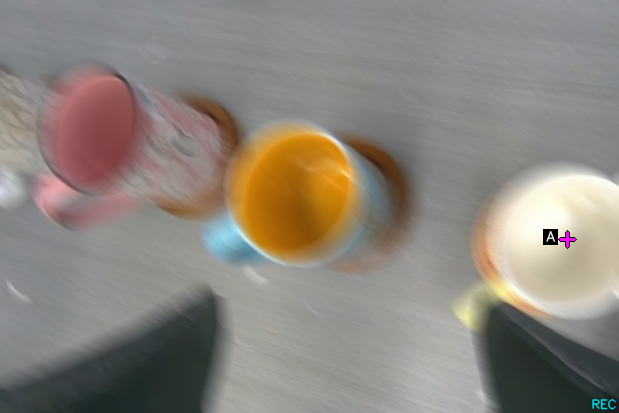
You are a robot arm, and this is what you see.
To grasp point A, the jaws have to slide right.
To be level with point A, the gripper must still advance 15 cm.
